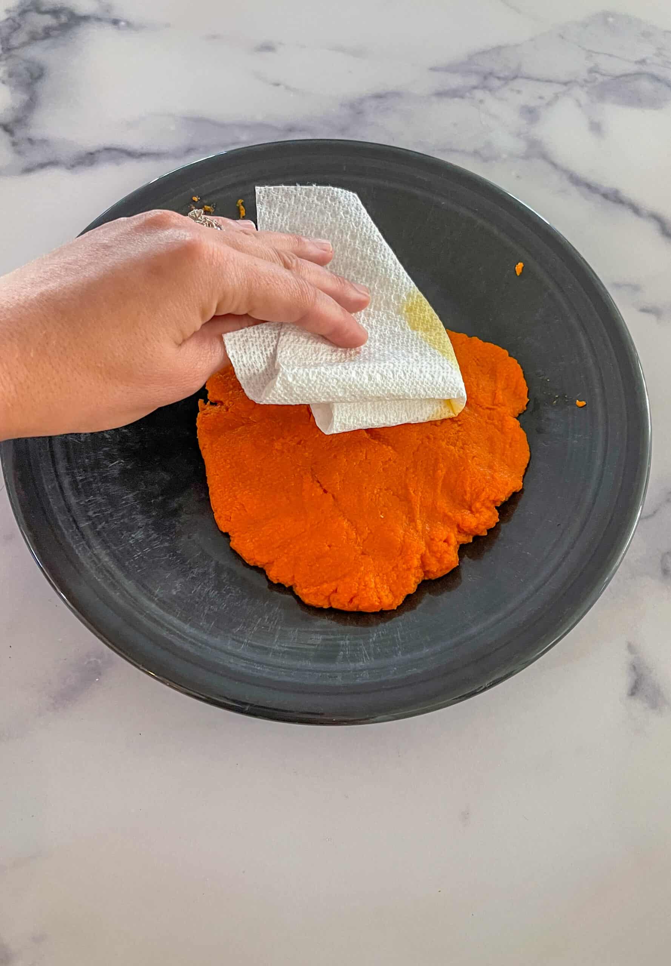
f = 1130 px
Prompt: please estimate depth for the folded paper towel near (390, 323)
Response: 462 mm

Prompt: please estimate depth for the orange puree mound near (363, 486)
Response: 459 mm

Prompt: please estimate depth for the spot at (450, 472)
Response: 460 mm

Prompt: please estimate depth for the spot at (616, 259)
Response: 556 mm

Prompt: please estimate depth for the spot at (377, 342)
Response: 456 mm

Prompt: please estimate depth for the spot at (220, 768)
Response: 440 mm

